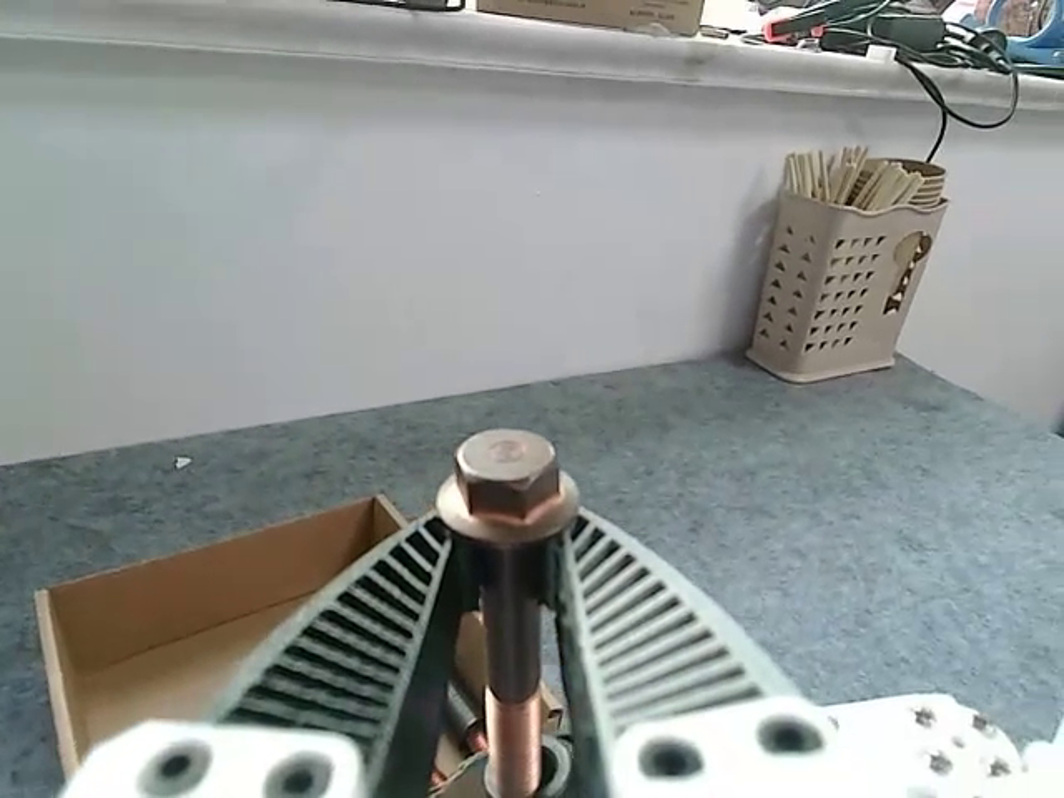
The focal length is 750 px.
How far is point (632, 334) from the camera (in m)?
0.644
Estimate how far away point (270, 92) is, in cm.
41.8
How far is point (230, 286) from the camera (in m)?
0.458
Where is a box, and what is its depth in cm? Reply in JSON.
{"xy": [145, 639], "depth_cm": 33.0}
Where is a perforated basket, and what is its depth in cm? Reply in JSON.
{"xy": [843, 273], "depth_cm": 62.5}
